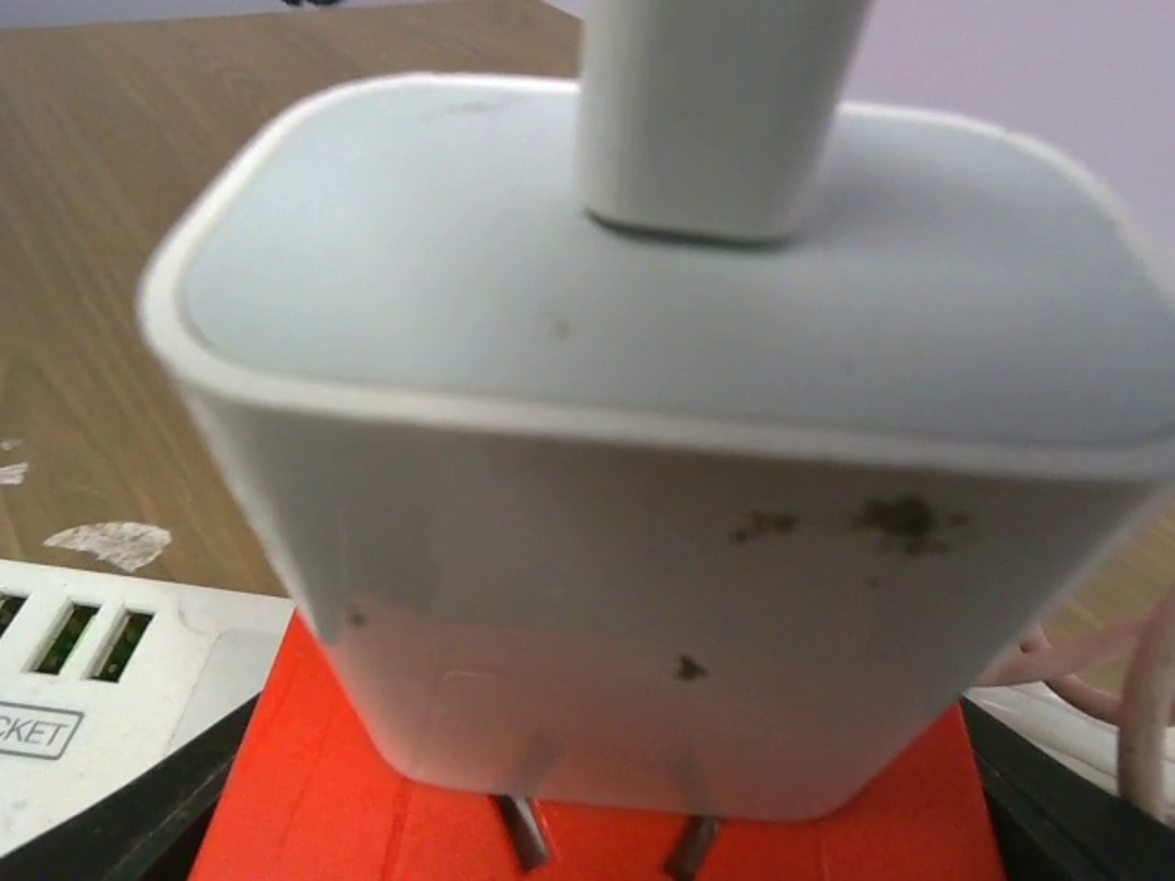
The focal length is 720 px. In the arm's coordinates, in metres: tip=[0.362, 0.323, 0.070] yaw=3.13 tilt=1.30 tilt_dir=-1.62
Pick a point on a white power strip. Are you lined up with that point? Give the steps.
White power strip: at (120, 669)
Going straight down, the gripper lands at: (554, 847)
Error right in the image ~ -0.075 m
Error up in the image ~ 0.013 m
Image right, in the arm's axes = (cos(yaw), sin(yaw)) = (cos(3.13), sin(3.13)) = (-1.000, 0.012)
Image up, in the arm's axes = (-sin(yaw), cos(yaw)) = (-0.012, -1.000)
Move = error right * image right + error up * image up = -0.075 * (-1.000, 0.012) + 0.013 * (-0.012, -1.000) = (0.075, -0.014) m
Goal = tip + move = (0.362, 0.323) + (0.075, -0.014) = (0.437, 0.309) m
Length of the move = sqrt(0.075**2 + (-0.014)**2) = 0.076 m
Lined up (within 0.02 m)? 0.076 >= 0.02, so no
